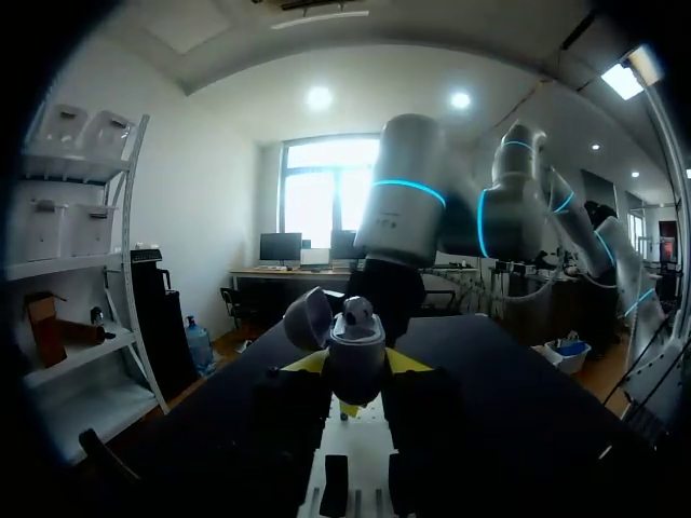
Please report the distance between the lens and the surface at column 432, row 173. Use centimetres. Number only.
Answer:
23
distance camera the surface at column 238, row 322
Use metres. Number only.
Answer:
2.41
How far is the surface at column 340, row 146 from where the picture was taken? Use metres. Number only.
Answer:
2.64
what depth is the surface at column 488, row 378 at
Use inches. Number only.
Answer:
13
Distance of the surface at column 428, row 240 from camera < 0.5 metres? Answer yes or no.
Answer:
Yes.
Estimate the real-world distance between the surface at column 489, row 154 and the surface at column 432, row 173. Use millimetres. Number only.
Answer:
2859
